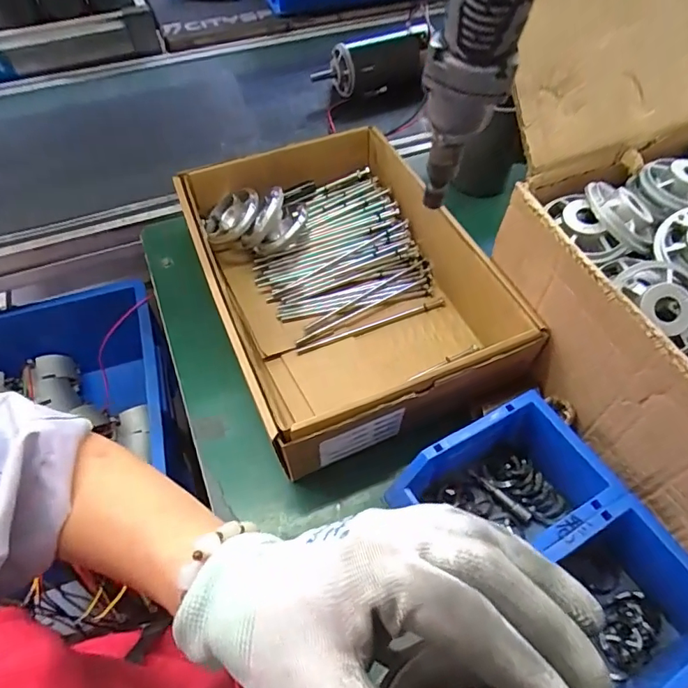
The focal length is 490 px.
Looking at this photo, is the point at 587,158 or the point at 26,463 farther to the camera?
the point at 587,158

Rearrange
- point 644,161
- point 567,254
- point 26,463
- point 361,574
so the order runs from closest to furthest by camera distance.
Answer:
point 361,574, point 26,463, point 567,254, point 644,161

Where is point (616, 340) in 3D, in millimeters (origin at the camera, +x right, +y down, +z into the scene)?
(208, -3, 377)

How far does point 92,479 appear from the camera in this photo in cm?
27.5

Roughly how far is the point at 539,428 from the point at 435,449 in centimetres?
12.2

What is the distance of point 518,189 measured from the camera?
0.432m

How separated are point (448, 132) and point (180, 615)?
0.896 feet

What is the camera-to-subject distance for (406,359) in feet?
1.764

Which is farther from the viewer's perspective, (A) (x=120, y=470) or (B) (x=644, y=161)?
(B) (x=644, y=161)

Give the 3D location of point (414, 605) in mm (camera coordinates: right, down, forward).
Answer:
(23, 86, 162)

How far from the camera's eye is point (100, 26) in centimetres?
98.1

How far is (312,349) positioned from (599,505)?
0.302m

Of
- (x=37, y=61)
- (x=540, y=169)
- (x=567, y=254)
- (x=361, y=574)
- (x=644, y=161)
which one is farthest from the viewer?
(x=37, y=61)

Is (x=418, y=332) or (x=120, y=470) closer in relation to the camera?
(x=120, y=470)

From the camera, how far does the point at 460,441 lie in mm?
413

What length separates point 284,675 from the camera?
17.0 centimetres

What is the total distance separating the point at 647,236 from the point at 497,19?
290 mm

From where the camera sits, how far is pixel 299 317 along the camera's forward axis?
21.82 inches

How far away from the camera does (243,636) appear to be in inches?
7.13

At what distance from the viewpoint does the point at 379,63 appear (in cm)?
89.2

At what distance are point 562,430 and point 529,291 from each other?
0.427ft

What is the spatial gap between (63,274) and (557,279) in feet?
2.135

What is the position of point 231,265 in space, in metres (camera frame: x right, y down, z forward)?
(-0.139, -0.097, 0.608)
